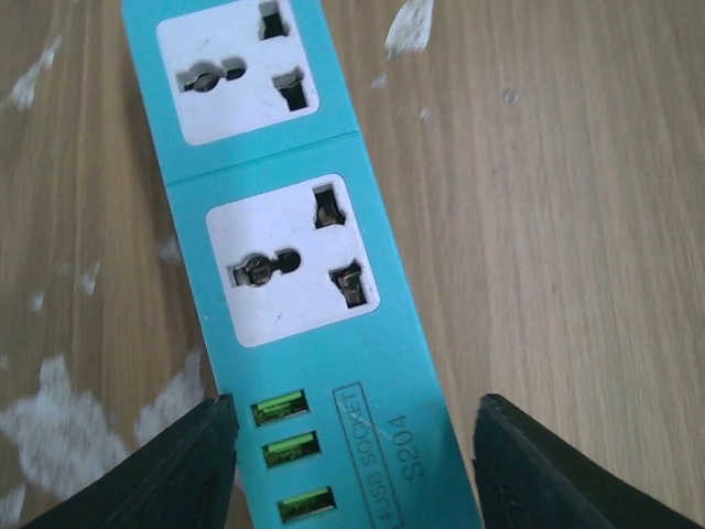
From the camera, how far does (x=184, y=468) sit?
6.9 cm

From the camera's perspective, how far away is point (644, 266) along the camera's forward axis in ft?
0.43

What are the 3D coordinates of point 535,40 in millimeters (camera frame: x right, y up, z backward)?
(60, 74, -139)

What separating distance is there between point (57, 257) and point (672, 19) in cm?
21.0

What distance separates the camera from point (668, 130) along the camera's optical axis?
0.447 feet

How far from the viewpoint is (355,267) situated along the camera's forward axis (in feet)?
0.31

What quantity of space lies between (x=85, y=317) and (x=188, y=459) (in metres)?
0.08

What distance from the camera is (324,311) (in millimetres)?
92

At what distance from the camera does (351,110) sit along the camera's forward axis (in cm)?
9.9

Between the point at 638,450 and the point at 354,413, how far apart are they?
0.310 feet

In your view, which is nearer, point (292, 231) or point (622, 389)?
point (292, 231)

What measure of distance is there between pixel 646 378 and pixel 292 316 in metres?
0.11

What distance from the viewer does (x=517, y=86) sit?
0.14 m

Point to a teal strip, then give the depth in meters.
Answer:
(320, 331), 0.092 meters

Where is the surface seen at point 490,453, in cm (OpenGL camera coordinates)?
(2.7, -3.5, -8.2)

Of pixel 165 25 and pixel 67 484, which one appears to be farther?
pixel 67 484

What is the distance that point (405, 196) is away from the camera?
5.24 inches

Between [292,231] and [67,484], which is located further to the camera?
[67,484]
